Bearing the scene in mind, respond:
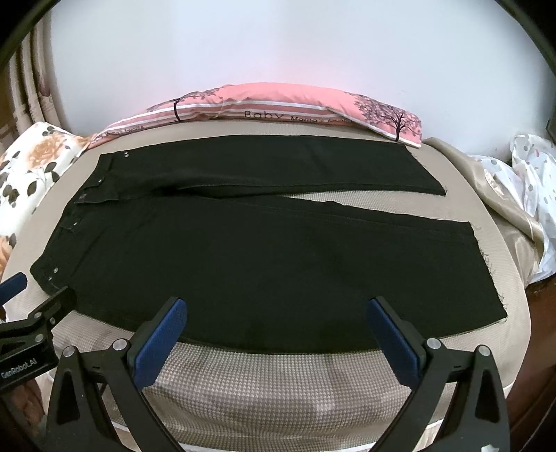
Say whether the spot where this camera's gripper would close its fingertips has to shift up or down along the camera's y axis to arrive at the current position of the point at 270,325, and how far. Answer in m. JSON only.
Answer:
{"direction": "down", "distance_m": 0.046}

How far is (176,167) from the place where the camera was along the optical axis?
33.0 centimetres

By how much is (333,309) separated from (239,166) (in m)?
0.26

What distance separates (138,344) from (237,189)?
25.5 centimetres

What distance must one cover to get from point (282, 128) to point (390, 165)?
256 mm

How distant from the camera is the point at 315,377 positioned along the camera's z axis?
0.508 ft

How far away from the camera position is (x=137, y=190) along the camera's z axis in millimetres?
294

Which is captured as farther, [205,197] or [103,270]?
[205,197]

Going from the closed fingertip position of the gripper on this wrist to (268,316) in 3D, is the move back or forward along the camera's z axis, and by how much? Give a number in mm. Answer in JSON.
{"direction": "forward", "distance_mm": 62}

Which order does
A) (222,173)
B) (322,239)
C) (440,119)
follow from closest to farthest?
(322,239)
(222,173)
(440,119)

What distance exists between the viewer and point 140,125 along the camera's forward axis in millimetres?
463

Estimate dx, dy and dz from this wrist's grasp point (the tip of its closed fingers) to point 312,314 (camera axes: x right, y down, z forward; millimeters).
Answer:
(33, 37, 63)

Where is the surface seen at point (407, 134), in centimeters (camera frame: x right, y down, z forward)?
(34.2, -26.7, 43.9)

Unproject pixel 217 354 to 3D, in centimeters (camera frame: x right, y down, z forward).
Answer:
(-5.3, 10.6, 16.6)

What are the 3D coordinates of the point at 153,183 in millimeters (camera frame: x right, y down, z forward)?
(-200, -86, 300)

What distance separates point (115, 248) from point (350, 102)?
561 millimetres

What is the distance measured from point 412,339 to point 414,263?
189 millimetres

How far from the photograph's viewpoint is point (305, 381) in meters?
0.15

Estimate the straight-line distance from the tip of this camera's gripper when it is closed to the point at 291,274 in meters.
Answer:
0.09

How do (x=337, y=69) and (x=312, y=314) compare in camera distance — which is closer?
(x=312, y=314)

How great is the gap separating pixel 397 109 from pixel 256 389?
651 mm

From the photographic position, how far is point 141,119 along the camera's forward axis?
17.74 inches

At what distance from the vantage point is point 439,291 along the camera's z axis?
199mm

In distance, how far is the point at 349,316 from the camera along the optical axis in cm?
18.9

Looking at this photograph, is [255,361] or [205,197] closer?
[255,361]

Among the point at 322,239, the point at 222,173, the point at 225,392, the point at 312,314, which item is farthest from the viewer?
the point at 222,173

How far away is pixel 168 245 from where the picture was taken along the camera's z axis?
24.2 cm
